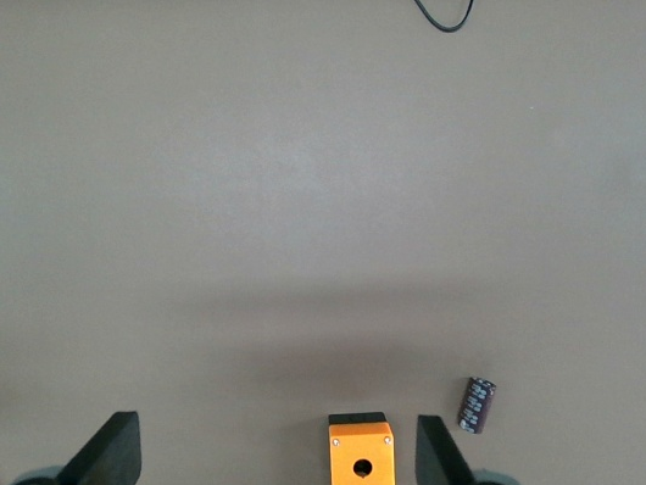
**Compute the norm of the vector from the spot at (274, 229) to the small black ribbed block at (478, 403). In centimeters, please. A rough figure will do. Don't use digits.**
Thirty-three centimetres.

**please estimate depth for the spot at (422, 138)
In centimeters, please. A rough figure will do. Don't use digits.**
Fifty-seven centimetres.

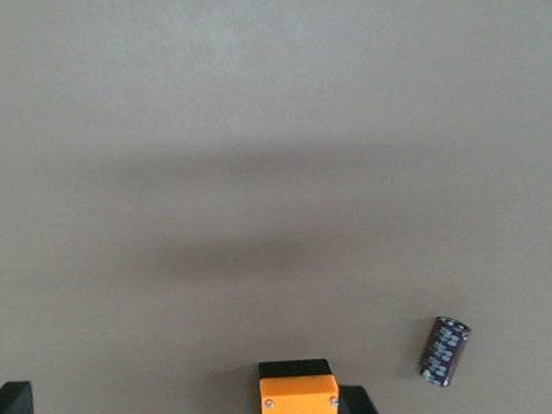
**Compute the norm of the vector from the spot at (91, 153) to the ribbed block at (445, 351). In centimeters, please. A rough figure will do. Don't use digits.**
Thirty-nine centimetres.

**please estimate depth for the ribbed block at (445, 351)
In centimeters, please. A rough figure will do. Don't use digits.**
Fifty-two centimetres.

